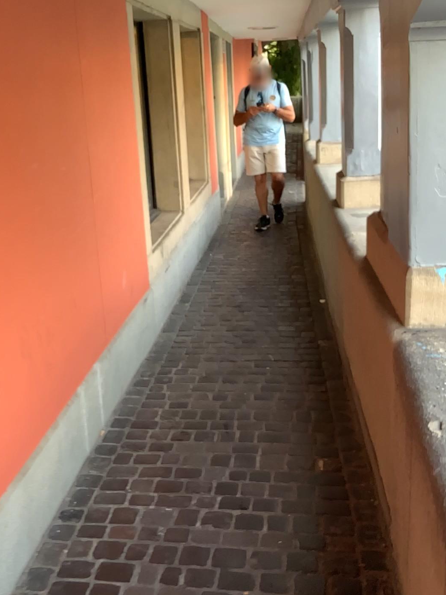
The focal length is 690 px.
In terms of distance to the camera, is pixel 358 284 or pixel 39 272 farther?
pixel 358 284

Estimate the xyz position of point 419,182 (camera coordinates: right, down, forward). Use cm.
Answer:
(57, -33, 199)

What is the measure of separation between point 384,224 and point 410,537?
3.63ft

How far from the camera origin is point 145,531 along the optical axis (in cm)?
230

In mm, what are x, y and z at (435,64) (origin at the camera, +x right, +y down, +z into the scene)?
(588, -644, 1883)

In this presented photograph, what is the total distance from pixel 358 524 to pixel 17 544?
1.08 metres

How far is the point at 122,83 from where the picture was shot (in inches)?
128

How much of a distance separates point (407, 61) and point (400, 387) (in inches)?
35.3

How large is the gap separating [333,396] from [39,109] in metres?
1.81

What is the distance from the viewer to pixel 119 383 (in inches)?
127

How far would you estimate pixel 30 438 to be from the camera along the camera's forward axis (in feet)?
7.37

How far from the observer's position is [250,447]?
280 cm

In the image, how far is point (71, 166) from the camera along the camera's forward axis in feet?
8.67

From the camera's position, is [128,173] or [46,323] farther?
[128,173]

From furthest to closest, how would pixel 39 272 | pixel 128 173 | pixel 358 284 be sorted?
pixel 128 173 → pixel 358 284 → pixel 39 272

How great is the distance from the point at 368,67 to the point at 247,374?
1736 millimetres

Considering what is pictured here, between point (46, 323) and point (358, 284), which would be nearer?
point (46, 323)

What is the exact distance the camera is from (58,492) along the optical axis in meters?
2.45

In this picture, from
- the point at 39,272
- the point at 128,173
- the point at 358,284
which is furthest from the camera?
the point at 128,173

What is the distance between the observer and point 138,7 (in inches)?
149

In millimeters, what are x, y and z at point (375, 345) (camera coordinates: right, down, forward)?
(529, 167, 2410)

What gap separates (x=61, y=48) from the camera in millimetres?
2493

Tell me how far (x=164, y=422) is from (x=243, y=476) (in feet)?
1.83
